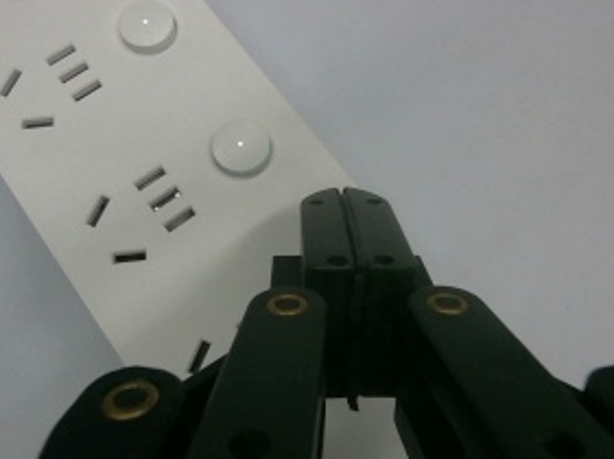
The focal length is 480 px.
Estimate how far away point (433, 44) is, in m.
0.161
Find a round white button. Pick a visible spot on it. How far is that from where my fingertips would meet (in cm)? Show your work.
Where the fingertips would meet: pixel (329, 233), depth: about 10.8 cm
Round white button: pixel (145, 20), depth: about 12.6 cm
Forward = object depth - fingertip depth = 12.6 - 10.8 = 1.8 cm
Right of the fingertips: about -4.8 cm
Down from the fingertips: about -5.8 cm
Total distance = sqrt(forward^2 + right^2 + down^2) = sqrt(1.8^2 + (-4.8)^2 + (-5.8)^2) = 7.7 cm
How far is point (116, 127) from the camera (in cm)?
11.9
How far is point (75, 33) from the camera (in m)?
0.125
